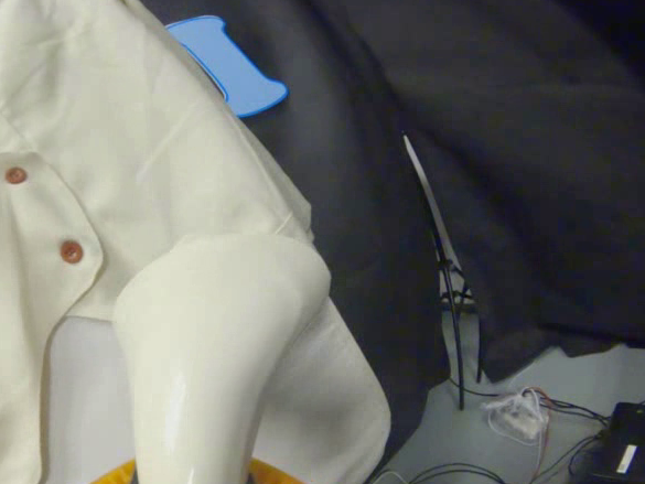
Work out whether the spot at (400, 456) or the spot at (168, 119) is the more distant one. Reply in plain English.
The spot at (400, 456) is farther.

Where in the image do you see a garment steamer, and how far from the camera (in inches)? If it isn't there, say "NOT_FOUND".
(204, 385), 4in

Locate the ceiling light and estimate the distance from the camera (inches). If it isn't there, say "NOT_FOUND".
NOT_FOUND

am i right that the spot at (452, 418) is further from camera than the spot at (147, 211)
yes

